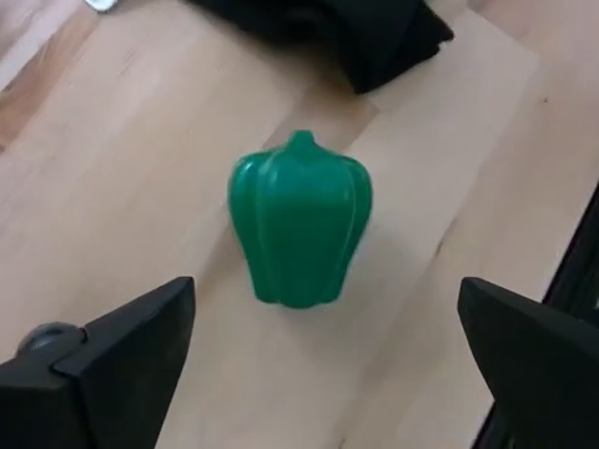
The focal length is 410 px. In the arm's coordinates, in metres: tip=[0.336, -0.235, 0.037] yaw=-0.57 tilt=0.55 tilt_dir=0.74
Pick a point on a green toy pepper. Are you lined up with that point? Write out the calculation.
Green toy pepper: at (298, 186)
Going straight down, the gripper lands at: (321, 299)
Offset right in the picture ≈ -0.010 m
Offset up in the picture ≈ 0.033 m
Picture right, in the arm's axes = (cos(yaw), sin(yaw)) = (cos(-0.57), sin(-0.57)) = (0.842, -0.540)
Picture up, in the arm's axes = (-sin(yaw), cos(yaw)) = (0.540, 0.842)
Move = offset right × picture right + offset up × picture up = -0.010 × (0.842, -0.540) + 0.033 × (0.540, 0.842) = (0.009, 0.033) m
New position = tip + move = (0.336, -0.235) + (0.009, 0.033) = (0.345, -0.202) m
Distance to move = √(0.009² + 0.033²) = 0.034 m
Lined up (within 0.02 m)? 0.034 ≥ 0.02, so no
